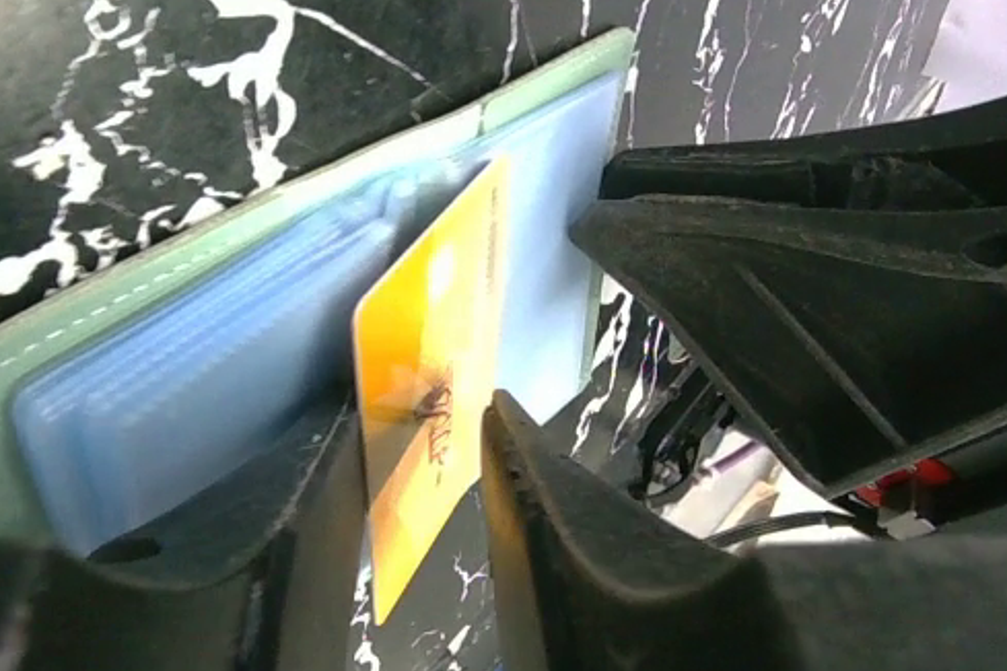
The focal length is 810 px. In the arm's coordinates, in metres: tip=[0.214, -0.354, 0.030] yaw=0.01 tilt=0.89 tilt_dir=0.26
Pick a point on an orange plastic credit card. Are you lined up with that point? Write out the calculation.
Orange plastic credit card: at (429, 320)
Spot straight below the gripper: (419, 402)
Error right in the image ≈ 0.003 m
Error up in the image ≈ 0.017 m
Image right, in the arm's axes = (cos(yaw), sin(yaw)) = (cos(0.01), sin(0.01)) = (1.000, 0.010)
Image up, in the arm's axes = (-sin(yaw), cos(yaw)) = (-0.010, 1.000)
Move = error right × image right + error up × image up = 0.003 × (1.000, 0.010) + 0.017 × (-0.010, 1.000) = (0.003, 0.017) m
Target = tip + move = (0.214, -0.354) + (0.003, 0.017) = (0.217, -0.337) m
Distance to move = √(0.003² + 0.017²) = 0.017 m
Lined up (within 0.02 m)? 0.017 < 0.02, so yes
